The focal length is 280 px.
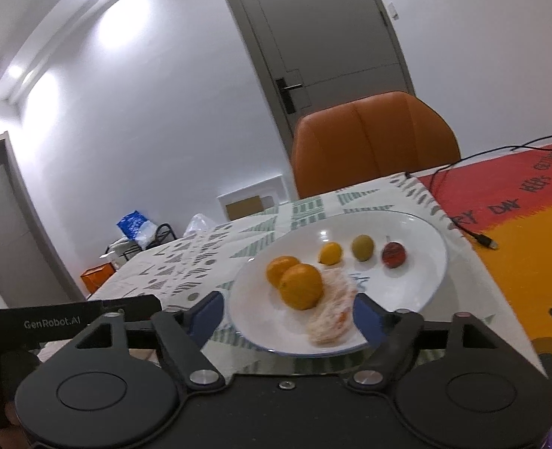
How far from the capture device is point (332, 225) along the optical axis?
12.77 inches

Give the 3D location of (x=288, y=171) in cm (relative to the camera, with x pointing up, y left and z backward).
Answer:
(33.1, -7.5, -173.5)

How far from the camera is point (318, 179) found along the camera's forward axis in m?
0.706

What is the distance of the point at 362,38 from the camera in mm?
1336

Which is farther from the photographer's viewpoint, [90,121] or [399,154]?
[90,121]

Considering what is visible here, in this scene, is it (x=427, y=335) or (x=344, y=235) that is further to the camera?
(x=344, y=235)

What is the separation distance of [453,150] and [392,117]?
19.6cm

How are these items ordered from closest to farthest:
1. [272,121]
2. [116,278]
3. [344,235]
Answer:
[344,235], [116,278], [272,121]

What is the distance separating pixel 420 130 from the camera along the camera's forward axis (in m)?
0.669

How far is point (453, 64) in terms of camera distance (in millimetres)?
864

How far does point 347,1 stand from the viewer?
124.4 cm

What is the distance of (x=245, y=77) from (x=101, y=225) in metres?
1.712

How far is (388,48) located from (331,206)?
4.813 feet

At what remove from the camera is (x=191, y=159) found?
1.789 m

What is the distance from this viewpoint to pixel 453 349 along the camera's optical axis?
6.0 centimetres

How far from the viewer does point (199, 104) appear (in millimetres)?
1632

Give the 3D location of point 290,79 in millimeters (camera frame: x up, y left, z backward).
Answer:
(860, -77, -1507)

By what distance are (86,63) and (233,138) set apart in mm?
1441

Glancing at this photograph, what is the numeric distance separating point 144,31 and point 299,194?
176.2cm

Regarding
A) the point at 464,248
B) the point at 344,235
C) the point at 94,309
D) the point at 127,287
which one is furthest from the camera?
the point at 127,287

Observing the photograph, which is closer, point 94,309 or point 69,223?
point 94,309

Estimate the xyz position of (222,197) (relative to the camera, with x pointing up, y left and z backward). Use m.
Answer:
(0.176, 0.356, -1.826)

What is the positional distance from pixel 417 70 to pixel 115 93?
6.620 feet
